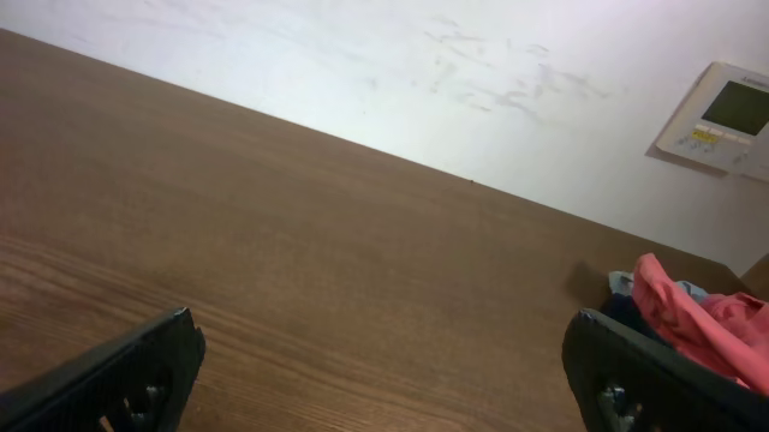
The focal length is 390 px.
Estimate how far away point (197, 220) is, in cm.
37.2
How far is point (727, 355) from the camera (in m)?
0.307
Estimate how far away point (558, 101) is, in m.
0.554
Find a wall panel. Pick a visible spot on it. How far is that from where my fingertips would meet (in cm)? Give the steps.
Where the fingertips would meet: at (380, 357), depth: about 9.5 cm
Wall panel: at (721, 120), depth: about 53.4 cm
Forward = object depth - fingertip depth = 53.4 - 9.5 = 43.9 cm
Right of the fingertips: about 47.2 cm
Down from the fingertips: about -16.5 cm
Total distance = sqrt(forward^2 + right^2 + down^2) = sqrt(43.9^2 + 47.2^2 + (-16.5)^2) = 66.5 cm
